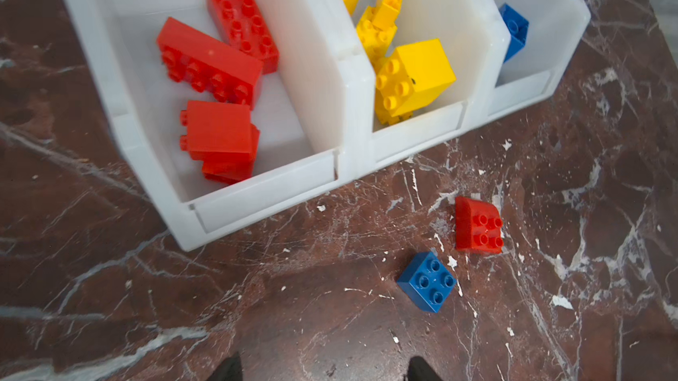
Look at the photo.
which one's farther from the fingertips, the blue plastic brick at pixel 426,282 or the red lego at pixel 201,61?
red lego
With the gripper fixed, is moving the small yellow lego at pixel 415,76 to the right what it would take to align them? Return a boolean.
False
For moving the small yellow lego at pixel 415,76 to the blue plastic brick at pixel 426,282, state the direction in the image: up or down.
down
